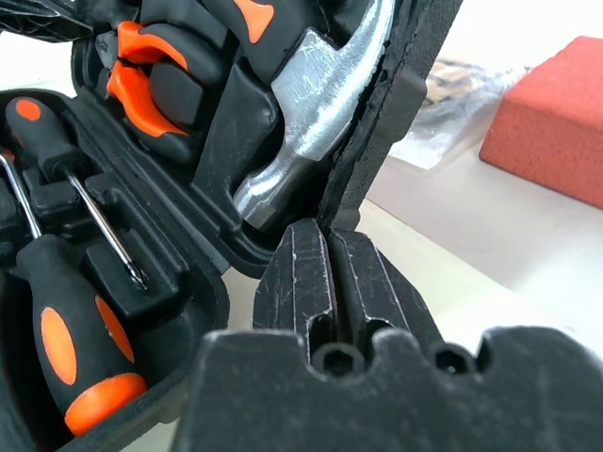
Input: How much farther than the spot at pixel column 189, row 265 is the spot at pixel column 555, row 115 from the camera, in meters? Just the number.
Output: 0.087
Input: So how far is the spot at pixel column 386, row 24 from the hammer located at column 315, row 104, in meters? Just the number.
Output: 0.026
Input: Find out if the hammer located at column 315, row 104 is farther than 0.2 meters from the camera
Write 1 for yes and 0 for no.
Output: 0
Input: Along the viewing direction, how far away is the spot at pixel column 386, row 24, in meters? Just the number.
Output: 0.086
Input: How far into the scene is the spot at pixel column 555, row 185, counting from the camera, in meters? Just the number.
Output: 0.241
